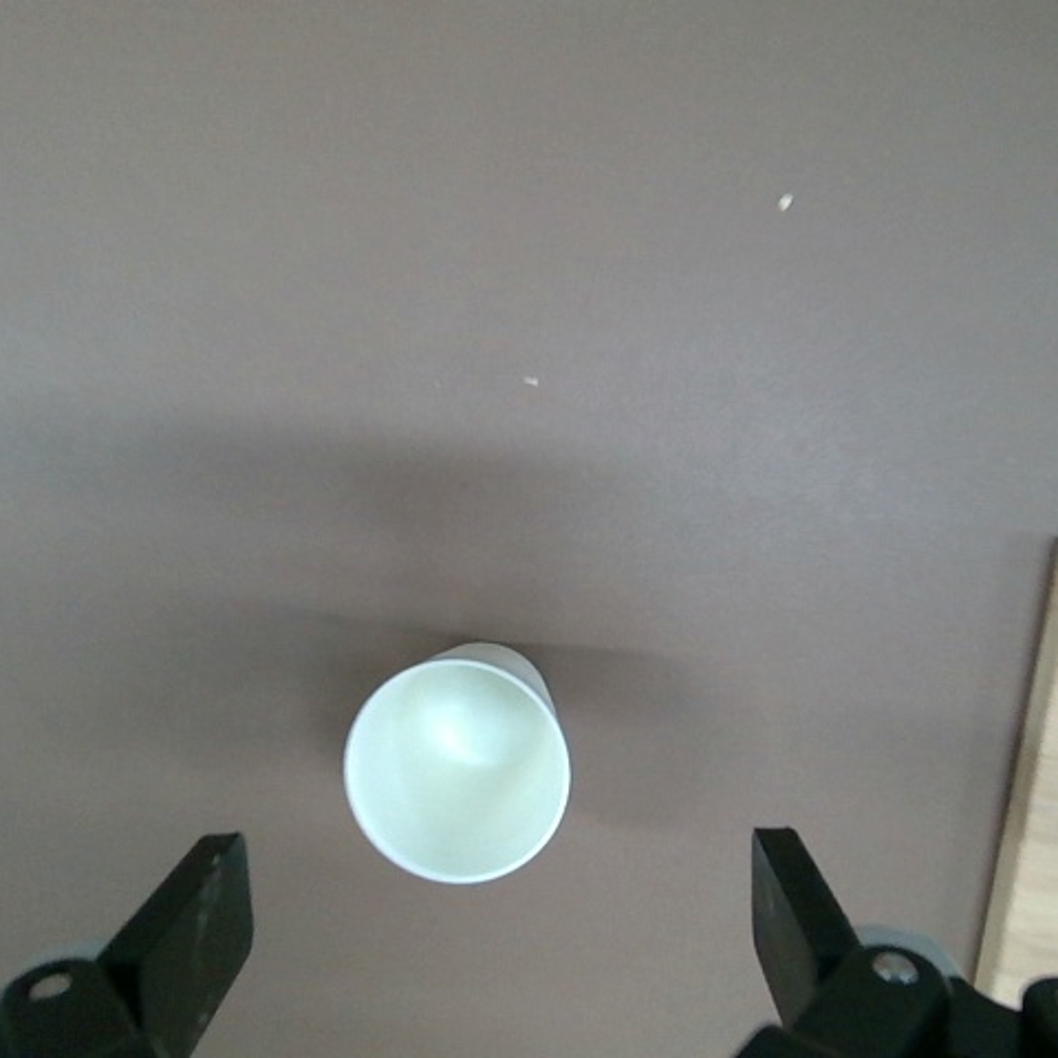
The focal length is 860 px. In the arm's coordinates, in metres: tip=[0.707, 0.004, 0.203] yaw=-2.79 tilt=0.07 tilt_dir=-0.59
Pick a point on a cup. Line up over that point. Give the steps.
Cup: pixel (455, 750)
Spot straight below the gripper: (547, 647)
Offset right in the picture: about -0.040 m
Offset up in the picture: about -0.043 m
Picture right, in the arm's axes = (cos(yaw), sin(yaw)) = (cos(-2.79), sin(-2.79)) = (-0.939, -0.344)
Picture up, in the arm's axes = (-sin(yaw), cos(yaw)) = (0.344, -0.939)
Move = offset right * picture right + offset up * picture up = -0.040 * (-0.939, -0.344) + (-0.043) * (0.344, -0.939) = (0.023, 0.054) m
New position = tip + move = (0.707, 0.004) + (0.023, 0.054) = (0.730, 0.058) m
Distance to move = sqrt(0.023^2 + 0.054^2) = 0.059 m
Lined up before moving (within 0.02 m)? 0.059 >= 0.02, so no
